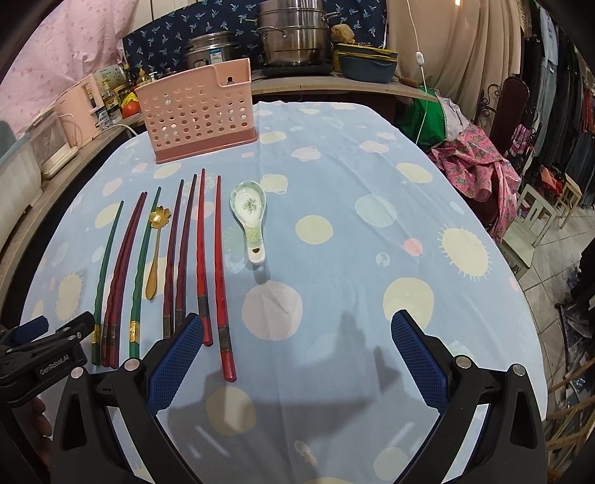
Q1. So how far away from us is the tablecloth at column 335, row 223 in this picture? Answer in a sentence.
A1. In camera coordinates, the tablecloth at column 335, row 223 has a depth of 0.217 m.

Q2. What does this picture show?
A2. A gripper is held over a table with a light blue spotted cloth, on which lie several chopsticks, a gold-coloured spoon, a white soup spoon and a pink plastic basket, with pots and hanging clothes in the background.

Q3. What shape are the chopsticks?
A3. Long, thin and straight

